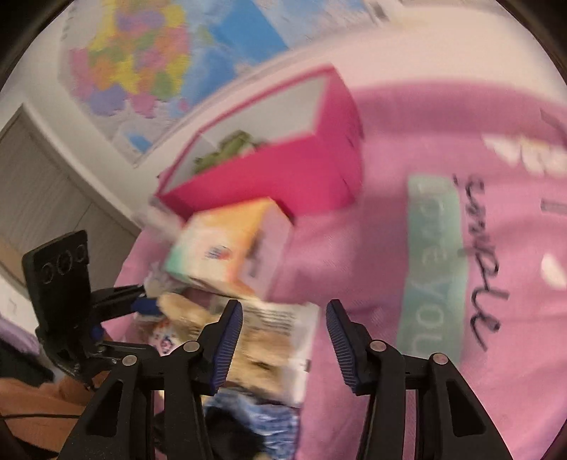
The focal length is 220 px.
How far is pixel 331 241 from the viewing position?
19.9 cm

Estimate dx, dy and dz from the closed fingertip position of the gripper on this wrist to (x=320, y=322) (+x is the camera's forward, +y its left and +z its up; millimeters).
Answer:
(34, -26, -19)

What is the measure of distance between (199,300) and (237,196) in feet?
0.427

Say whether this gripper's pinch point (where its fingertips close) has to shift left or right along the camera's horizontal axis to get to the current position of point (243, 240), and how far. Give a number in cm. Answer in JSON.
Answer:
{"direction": "left", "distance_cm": 3.6}

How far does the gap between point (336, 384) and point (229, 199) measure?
0.207 meters

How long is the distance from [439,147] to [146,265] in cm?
53.0

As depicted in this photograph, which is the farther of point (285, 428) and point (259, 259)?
point (259, 259)

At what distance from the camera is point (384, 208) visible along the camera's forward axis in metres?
0.186

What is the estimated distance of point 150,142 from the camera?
1.674ft

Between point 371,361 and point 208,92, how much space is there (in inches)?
18.11

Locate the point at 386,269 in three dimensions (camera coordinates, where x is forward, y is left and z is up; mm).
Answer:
(154, -76, -14)

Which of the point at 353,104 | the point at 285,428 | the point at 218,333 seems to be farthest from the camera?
the point at 353,104

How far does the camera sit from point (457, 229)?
0.132 metres

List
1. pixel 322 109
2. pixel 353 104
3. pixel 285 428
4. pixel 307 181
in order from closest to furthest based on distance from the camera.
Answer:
pixel 285 428, pixel 322 109, pixel 307 181, pixel 353 104

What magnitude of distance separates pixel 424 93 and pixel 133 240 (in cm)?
164.1

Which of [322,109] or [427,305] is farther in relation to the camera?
[322,109]

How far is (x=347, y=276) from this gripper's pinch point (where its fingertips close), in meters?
0.066

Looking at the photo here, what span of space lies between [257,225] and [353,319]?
10.9cm

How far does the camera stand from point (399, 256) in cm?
15.3

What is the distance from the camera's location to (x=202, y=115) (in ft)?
1.243

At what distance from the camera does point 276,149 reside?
0.157 metres

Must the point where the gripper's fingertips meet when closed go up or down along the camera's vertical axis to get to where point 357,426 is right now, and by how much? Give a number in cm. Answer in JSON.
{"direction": "down", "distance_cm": 8.2}

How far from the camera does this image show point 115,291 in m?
0.169

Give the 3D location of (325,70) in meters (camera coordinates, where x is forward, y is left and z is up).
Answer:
(0.208, -0.050, 0.230)

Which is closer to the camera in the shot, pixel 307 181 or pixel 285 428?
pixel 285 428

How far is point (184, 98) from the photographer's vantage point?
0.341 meters

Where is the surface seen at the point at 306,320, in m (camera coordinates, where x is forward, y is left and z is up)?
(0.167, -0.016, -0.055)
